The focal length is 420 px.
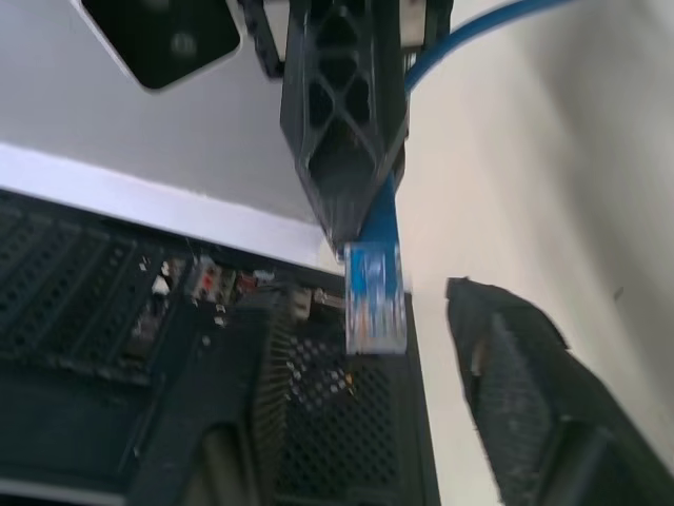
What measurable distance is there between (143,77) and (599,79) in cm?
19.8

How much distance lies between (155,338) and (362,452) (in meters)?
0.143

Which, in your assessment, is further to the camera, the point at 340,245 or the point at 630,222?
the point at 630,222

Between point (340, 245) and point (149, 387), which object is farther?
point (149, 387)

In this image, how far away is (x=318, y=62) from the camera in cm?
8.9

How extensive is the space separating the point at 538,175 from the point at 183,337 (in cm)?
23.0

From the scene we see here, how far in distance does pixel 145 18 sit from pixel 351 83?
0.072m

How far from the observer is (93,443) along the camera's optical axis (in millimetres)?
206

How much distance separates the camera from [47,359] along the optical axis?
0.753 feet

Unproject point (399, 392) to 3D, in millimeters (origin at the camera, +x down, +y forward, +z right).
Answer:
(93, 278, 42)

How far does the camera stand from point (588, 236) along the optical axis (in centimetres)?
17.8

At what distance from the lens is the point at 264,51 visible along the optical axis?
11.5cm

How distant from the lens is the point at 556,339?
0.068 meters

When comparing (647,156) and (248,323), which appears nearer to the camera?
(248,323)

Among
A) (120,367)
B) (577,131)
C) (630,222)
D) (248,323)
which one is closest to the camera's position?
(248,323)

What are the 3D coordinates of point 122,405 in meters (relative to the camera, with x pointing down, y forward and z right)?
(0.081, 0.222, -0.116)

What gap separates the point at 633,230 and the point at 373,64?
0.130 m

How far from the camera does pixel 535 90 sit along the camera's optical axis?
0.241 meters

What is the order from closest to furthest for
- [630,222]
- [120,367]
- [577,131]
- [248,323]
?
1. [248,323]
2. [630,222]
3. [577,131]
4. [120,367]

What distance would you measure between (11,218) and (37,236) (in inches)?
1.04

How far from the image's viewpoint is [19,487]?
187mm

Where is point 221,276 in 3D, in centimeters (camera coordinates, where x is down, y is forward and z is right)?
(1.6, 30.8, -8.6)

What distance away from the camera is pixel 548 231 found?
20.3 cm
